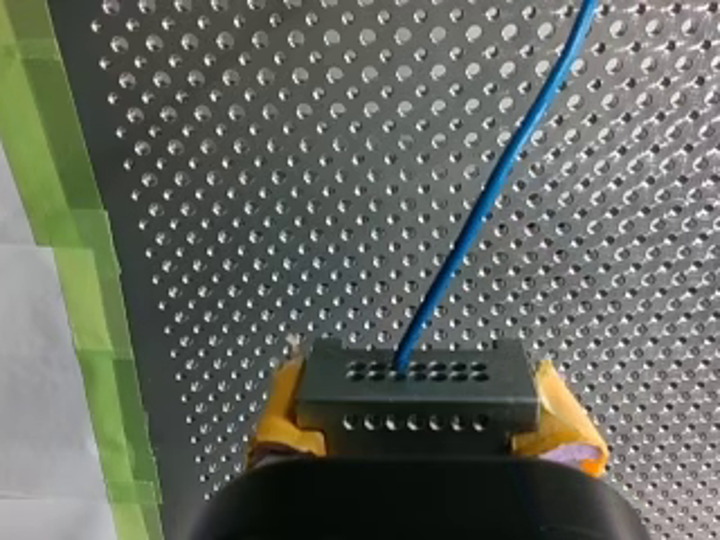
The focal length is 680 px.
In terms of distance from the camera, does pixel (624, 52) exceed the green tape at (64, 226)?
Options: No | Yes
No
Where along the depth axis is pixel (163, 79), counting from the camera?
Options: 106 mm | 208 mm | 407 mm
407 mm
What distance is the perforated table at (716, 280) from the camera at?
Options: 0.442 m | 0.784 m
0.442 m
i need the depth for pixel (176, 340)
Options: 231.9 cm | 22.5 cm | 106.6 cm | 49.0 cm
49.0 cm
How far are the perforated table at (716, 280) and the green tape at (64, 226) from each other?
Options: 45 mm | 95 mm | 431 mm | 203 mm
431 mm
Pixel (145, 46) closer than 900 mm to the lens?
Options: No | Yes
Yes
